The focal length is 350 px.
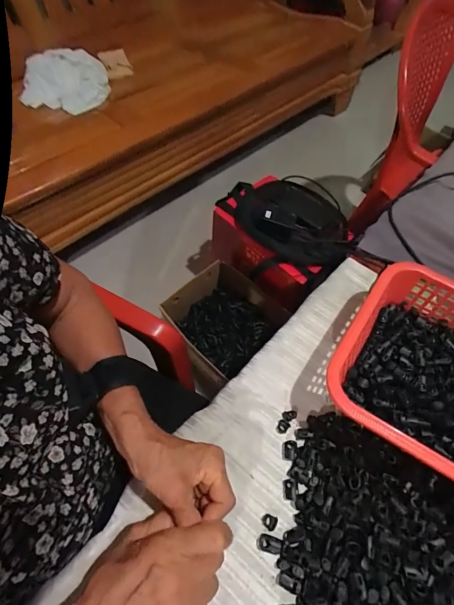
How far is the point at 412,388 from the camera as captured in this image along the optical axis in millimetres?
390

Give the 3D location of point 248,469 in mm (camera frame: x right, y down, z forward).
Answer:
(23, 179, 378)

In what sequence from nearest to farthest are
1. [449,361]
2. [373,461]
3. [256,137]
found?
[373,461] → [449,361] → [256,137]

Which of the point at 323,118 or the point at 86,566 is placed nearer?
the point at 86,566

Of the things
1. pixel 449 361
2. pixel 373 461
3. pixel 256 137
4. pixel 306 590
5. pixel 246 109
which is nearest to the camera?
pixel 306 590

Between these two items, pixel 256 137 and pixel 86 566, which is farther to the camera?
pixel 256 137

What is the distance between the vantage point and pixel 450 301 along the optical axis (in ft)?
1.399

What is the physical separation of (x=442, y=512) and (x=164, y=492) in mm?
266

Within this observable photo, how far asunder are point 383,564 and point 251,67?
1265 mm

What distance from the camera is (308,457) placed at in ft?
1.217

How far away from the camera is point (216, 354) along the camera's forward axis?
881 mm

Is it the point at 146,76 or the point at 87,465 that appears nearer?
the point at 87,465

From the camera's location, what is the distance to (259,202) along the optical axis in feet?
2.728

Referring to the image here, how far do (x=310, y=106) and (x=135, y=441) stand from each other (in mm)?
1310

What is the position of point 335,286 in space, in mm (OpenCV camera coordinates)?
(154, -22, 499)

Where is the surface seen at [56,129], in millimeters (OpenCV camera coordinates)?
(-464, -472, 968)

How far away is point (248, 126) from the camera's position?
1.119 m

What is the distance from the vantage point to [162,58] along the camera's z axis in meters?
1.098

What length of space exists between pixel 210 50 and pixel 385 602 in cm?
123.3

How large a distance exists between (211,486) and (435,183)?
604 mm

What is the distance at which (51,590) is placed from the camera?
313 millimetres

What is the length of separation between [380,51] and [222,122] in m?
1.026

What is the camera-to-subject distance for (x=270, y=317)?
0.900 meters
